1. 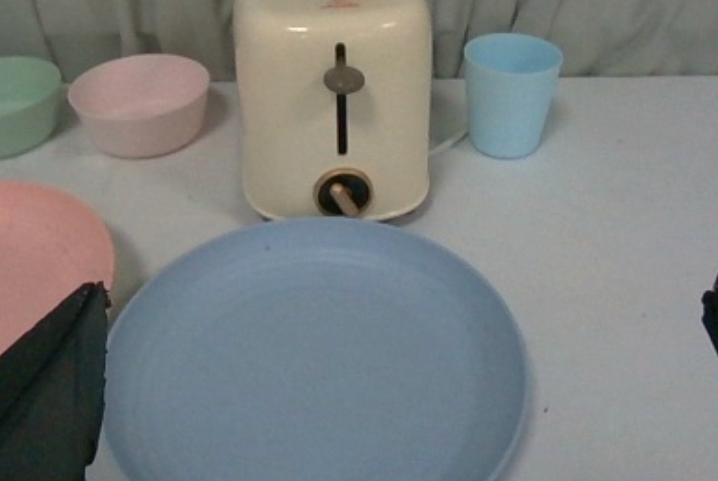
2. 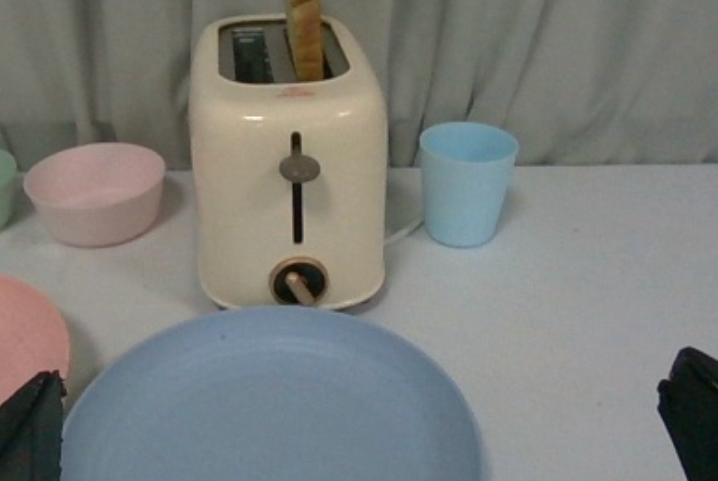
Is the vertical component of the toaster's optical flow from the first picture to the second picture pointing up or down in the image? down
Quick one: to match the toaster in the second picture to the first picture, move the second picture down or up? up
